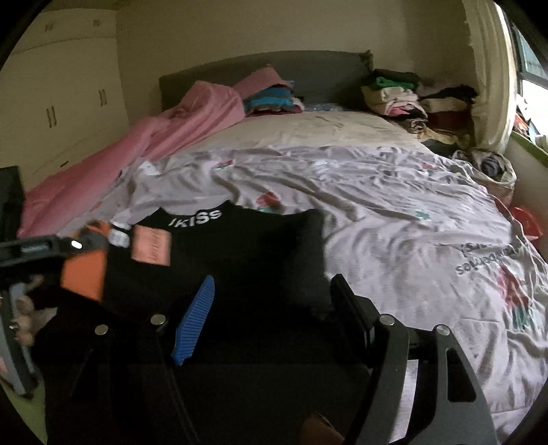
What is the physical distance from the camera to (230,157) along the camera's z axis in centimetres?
63.1

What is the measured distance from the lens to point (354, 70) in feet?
4.736

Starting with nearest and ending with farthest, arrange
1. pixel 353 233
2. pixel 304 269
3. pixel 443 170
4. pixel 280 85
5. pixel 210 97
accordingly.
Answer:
pixel 304 269 → pixel 353 233 → pixel 443 170 → pixel 210 97 → pixel 280 85

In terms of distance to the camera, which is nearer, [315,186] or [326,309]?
[326,309]

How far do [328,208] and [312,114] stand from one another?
1.257m

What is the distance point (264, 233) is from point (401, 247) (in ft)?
0.648

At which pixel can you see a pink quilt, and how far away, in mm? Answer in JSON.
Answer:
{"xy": [144, 144], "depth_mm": 749}

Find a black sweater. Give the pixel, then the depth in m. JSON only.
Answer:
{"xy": [247, 253], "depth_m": 0.264}

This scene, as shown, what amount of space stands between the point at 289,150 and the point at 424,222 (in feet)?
1.428

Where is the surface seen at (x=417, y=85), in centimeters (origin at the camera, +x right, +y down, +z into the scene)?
(113.5, -108.7, 107.4)

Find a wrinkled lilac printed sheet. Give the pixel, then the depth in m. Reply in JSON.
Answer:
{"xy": [394, 212], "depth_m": 0.317}

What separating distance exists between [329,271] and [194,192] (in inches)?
13.42

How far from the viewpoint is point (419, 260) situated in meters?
0.231

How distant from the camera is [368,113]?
1414 mm

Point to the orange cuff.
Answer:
[84, 274]

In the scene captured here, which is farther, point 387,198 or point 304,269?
point 387,198

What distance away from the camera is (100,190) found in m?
0.533

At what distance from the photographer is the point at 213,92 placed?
1175 millimetres

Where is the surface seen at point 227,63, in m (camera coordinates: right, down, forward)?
(-0.438, -1.573, 1.569)

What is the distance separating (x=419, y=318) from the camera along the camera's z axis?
16.7cm

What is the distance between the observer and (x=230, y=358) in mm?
151
